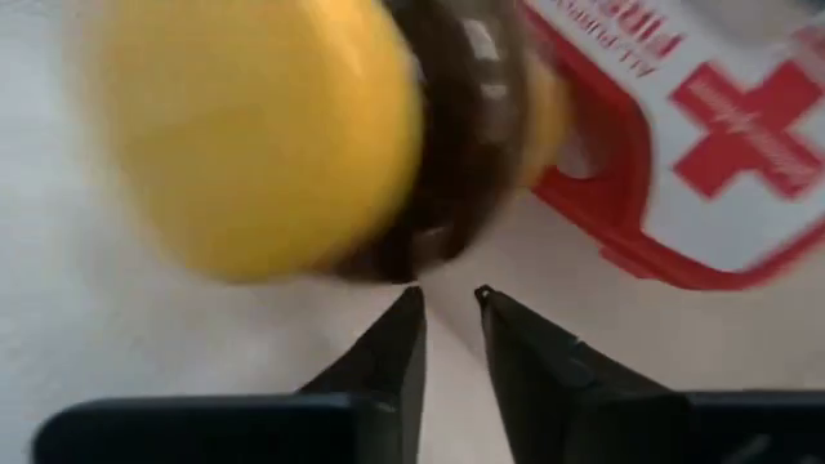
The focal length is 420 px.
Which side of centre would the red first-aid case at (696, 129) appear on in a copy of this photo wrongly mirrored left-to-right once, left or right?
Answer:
left
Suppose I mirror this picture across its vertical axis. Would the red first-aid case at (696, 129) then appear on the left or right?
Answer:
left
